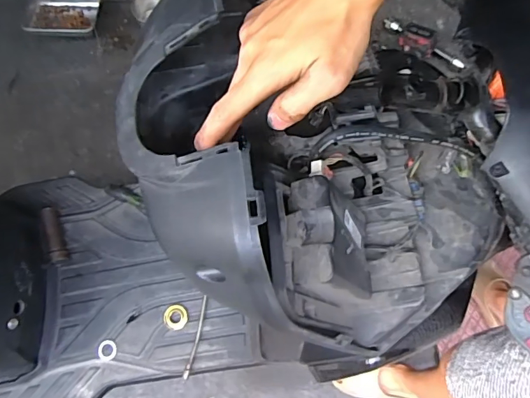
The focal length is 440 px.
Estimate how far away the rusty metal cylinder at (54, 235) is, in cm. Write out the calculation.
Opposite edges: (47, 206), (61, 262)
Real size ≈ 11.9 cm
Size in the image = sqrt((61 - 47)^2 + (262 - 206)^2) = 58 px
Depth = focal length * real size / size in the image = 440 * 11.9 / 58 = 90.3 cm
